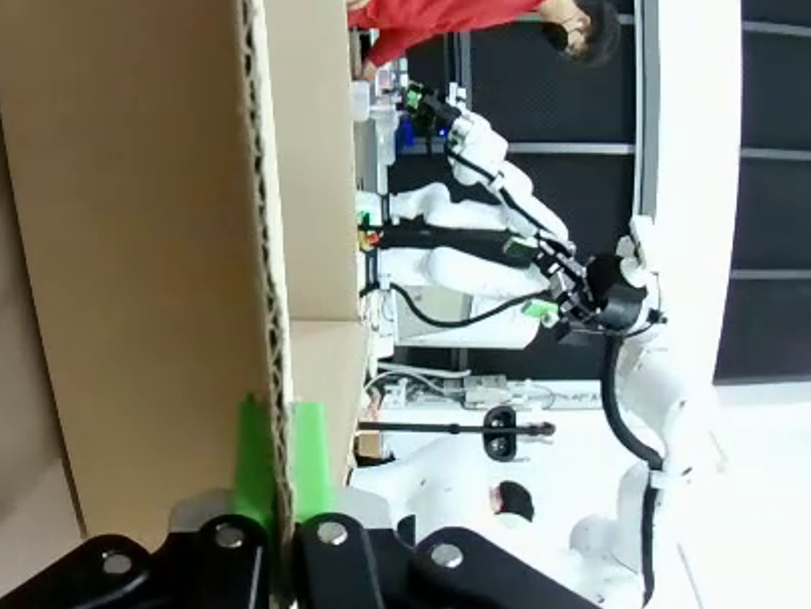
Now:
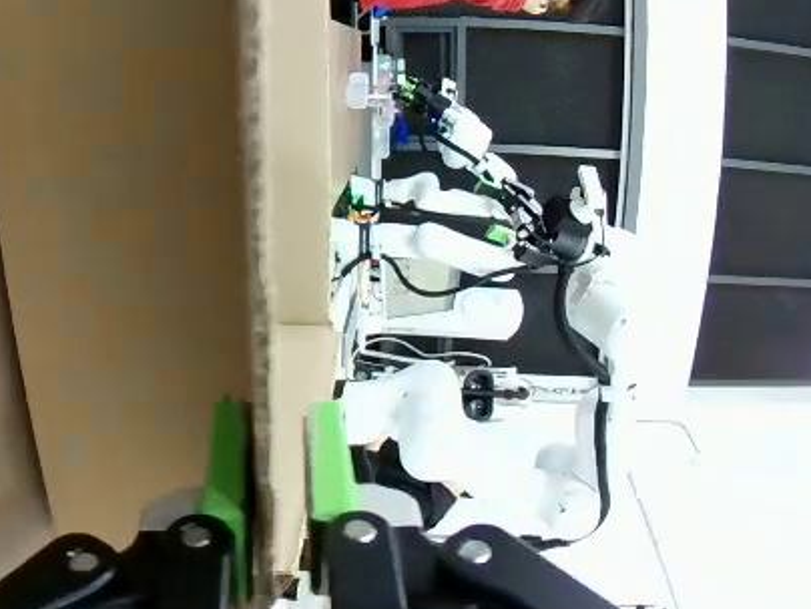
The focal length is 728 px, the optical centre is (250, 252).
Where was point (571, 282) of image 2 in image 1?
[620, 354]
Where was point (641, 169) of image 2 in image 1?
[657, 163]
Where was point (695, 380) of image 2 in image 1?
[719, 379]
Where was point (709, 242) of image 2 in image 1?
[730, 237]
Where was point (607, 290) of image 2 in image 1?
[661, 359]
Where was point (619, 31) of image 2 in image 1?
[629, 19]
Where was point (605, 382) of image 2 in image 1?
[656, 468]
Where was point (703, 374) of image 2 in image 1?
[727, 373]
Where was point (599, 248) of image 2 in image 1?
[654, 314]
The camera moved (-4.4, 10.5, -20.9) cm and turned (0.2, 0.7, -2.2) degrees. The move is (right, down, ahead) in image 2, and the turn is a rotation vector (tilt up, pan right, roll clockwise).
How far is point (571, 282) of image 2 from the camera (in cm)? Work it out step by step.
Match in image 1: (620, 354)
Lens distortion: too large to triangulate
Depth by eye ≈ 104.6 cm
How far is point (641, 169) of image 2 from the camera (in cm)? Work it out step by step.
Match in image 1: (657, 163)
Lens distortion: too large to triangulate
Depth by eye ≈ 451.1 cm
